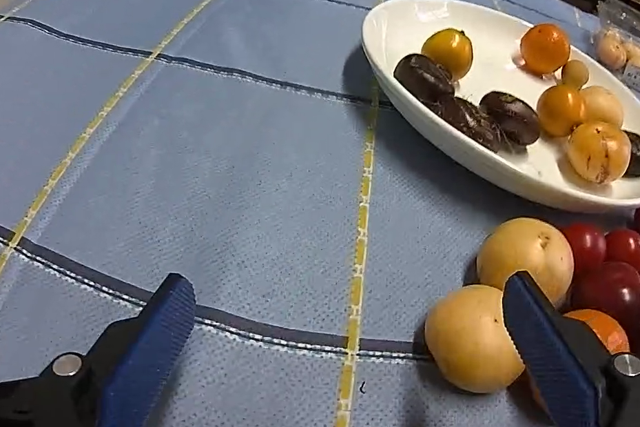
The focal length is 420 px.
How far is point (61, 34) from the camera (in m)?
0.259
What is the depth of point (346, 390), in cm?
14.2
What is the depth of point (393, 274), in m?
0.185
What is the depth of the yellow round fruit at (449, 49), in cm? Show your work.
Real span: about 3.5 cm
Opposite edges: (432, 34), (470, 66)
Apparent span = sqrt((470 - 432)^2 + (66 - 34)^2) = 50 px
Depth = focal length * real span / apparent span = 420 * 3.5 / 50 = 29.4 cm
